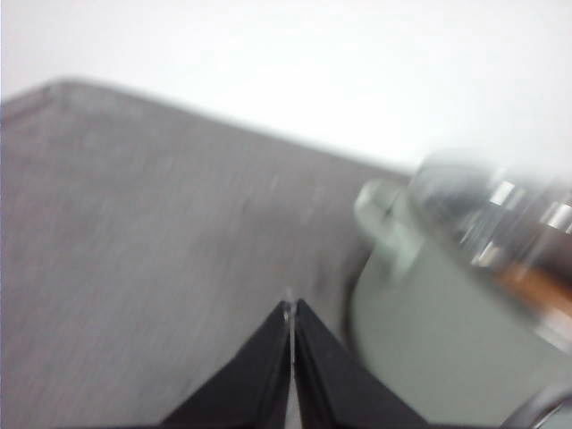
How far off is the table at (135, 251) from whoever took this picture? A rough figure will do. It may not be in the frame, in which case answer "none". That's 36 cm.
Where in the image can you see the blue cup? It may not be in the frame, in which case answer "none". none
